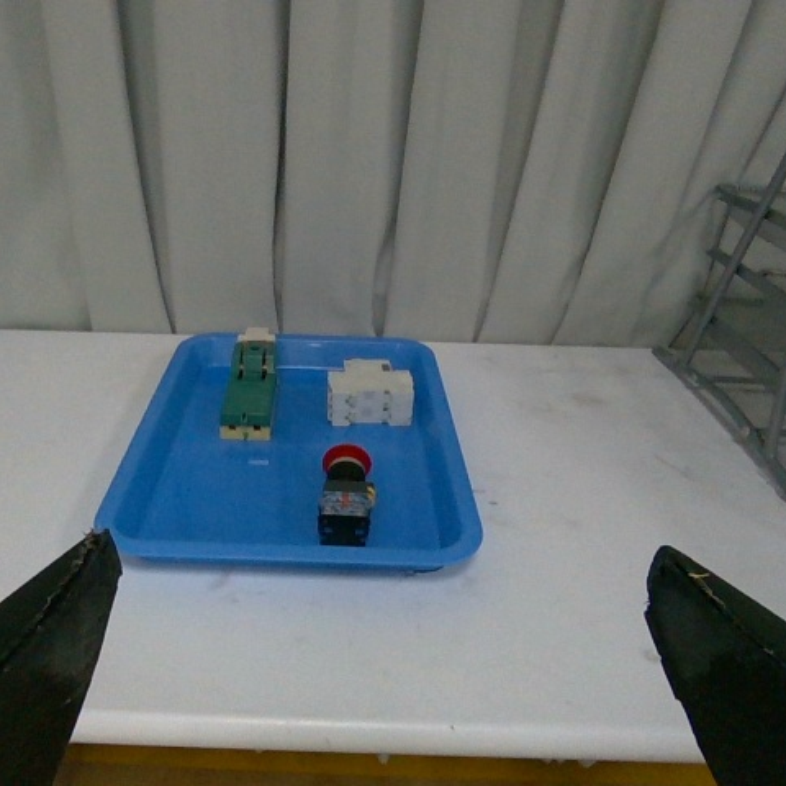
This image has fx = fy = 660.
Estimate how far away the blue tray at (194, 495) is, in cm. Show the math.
True span ≈ 26.1 cm
Edges: (129, 444), (460, 457)
Span in the image = √((460 - 129)² + (457 - 444)²) = 331 px
Distance from the camera = focal length × true span / span in the image = 660 × 26.1 / 331 = 52.0 cm
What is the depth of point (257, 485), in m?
0.530
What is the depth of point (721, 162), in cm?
61.8
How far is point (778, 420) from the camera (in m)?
0.539
